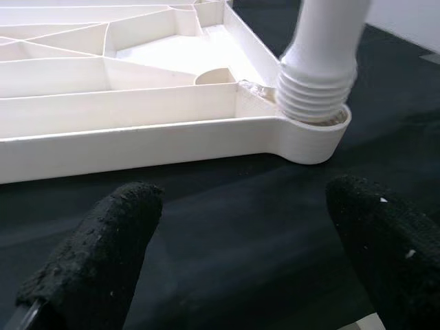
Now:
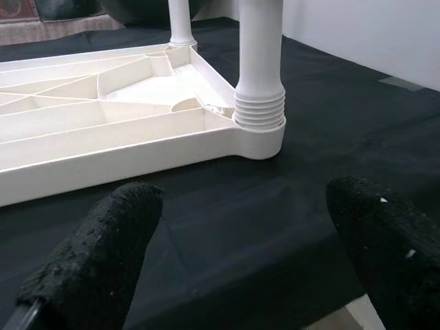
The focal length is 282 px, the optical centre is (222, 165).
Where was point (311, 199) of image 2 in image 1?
hidden
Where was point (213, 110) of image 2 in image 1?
[250, 88]
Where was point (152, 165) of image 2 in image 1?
[162, 156]
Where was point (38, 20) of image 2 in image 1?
out of view
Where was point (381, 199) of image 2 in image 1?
on the gripper
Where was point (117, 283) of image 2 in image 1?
on the gripper
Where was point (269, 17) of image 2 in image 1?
out of view
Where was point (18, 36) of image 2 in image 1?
out of view
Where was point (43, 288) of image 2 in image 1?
on the gripper
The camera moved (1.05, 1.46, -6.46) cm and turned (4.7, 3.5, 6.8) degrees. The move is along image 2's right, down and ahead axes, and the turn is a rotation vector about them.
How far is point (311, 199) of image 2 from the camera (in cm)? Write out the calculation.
Same point in image 1: hidden, so can't triangulate
Depth ≈ 22.9 cm
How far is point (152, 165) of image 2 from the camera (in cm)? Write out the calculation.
Same point in image 1: (162, 156)
Lens distortion: small
Corrected for the turn = (162, 156) rotated by (-4.7, -3.5, -6.8) degrees = (144, 187)
Parallax in y = 187 - 165 = 22 px
Pixels from centre = 187 - 165 = 22 px
Depth = (focal length × move down - pixels from centre × move ahead) / parallax = (282 × 1.46 - 22 × (-6.46)) / 22 = (411.72 - (-142.12)) / 22 = 553.84 / 22 = 25.2 cm
